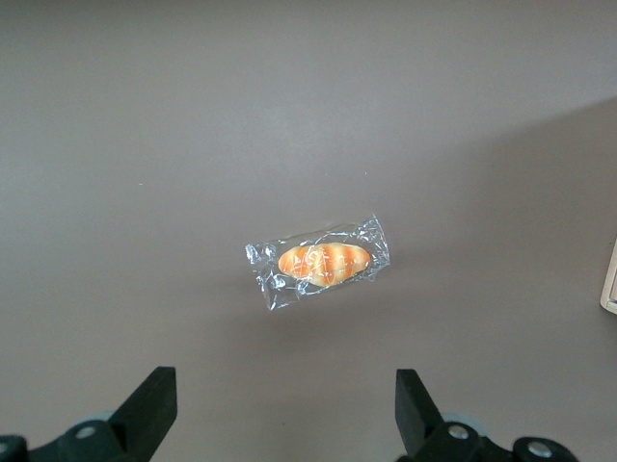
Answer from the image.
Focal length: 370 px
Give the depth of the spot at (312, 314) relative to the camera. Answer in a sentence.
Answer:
In this image, the depth of the spot at (312, 314) is roughly 22.7 in.
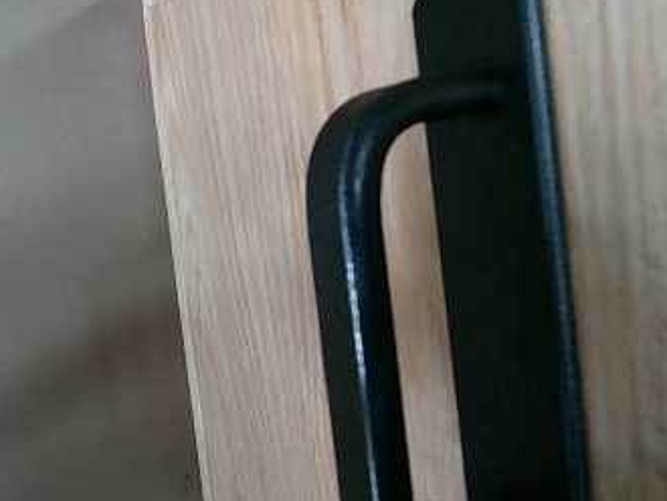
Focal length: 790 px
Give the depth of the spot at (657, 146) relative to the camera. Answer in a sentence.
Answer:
In this image, the depth of the spot at (657, 146) is roughly 4.7 in.
